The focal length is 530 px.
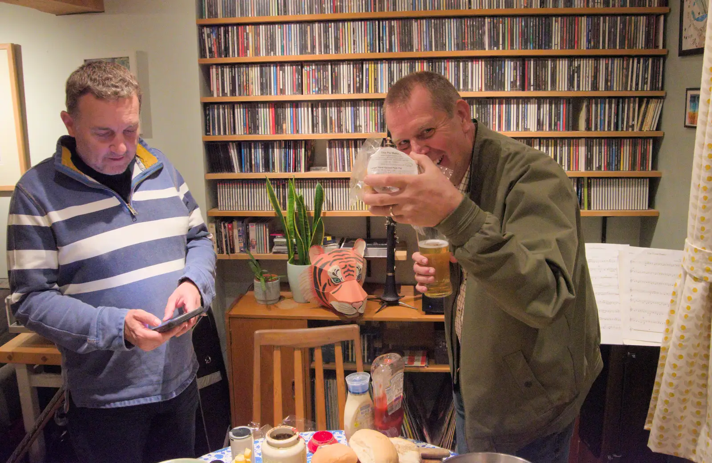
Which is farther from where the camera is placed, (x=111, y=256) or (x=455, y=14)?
(x=455, y=14)

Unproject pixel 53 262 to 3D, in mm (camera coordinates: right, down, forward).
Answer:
(-893, 91, 1567)

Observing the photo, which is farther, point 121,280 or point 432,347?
point 432,347

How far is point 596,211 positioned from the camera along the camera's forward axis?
10.0ft

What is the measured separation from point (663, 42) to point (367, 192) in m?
2.64

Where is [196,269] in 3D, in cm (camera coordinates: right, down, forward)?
(-53, 13, 177)

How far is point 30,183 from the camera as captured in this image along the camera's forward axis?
5.09 feet

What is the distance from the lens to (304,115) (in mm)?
3088

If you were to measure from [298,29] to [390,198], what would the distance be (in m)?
2.32

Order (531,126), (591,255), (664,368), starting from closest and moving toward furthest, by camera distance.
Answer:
1. (664,368)
2. (591,255)
3. (531,126)

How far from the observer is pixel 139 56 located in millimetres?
3041

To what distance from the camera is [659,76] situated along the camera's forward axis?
2.92 meters

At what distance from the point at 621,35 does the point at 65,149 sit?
2.78 m

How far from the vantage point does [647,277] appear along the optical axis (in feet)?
7.93

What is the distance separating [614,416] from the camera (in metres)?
2.42

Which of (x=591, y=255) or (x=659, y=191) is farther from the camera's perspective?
(x=659, y=191)

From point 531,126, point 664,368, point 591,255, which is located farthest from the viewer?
point 531,126

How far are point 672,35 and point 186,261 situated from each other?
2.73m

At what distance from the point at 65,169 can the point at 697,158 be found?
170cm

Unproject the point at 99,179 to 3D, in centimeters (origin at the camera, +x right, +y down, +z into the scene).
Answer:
(-81, -17, 168)

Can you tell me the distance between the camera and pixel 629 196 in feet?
10.0

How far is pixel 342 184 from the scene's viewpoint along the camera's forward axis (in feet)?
10.3

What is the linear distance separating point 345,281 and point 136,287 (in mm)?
1272
